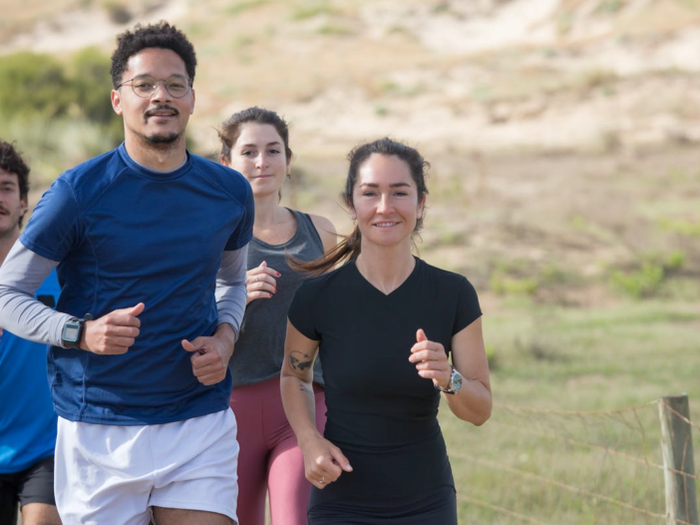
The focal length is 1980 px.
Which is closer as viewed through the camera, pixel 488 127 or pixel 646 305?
pixel 646 305

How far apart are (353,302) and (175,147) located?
78 cm

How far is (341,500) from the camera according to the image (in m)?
6.28

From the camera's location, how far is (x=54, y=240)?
19.0 feet

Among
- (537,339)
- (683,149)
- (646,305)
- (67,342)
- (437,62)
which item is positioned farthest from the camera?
(437,62)

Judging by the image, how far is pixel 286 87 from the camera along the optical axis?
68.1 metres

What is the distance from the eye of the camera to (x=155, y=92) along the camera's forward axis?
20.3 feet

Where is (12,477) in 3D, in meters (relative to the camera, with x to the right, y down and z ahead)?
(-1.30, 0.83, 7.61)

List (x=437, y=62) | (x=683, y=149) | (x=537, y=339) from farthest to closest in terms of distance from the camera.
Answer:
(x=437, y=62), (x=683, y=149), (x=537, y=339)

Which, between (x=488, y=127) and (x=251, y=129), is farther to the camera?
(x=488, y=127)

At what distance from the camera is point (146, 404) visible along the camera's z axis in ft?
19.7

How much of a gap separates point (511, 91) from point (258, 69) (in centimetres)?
1742

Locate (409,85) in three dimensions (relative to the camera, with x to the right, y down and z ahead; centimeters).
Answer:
(202, -602, 6744)

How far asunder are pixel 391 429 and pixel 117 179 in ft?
3.79

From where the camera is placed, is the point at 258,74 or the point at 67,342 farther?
the point at 258,74

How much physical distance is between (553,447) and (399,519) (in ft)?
31.6

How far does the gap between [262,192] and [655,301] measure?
71.9 ft

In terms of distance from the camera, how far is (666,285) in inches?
1225

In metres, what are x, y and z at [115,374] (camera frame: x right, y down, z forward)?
(-0.71, 0.34, 5.98)

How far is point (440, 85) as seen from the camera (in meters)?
66.2

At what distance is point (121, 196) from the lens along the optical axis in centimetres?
599

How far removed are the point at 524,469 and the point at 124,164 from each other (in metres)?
9.32

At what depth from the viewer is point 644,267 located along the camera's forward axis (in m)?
32.0
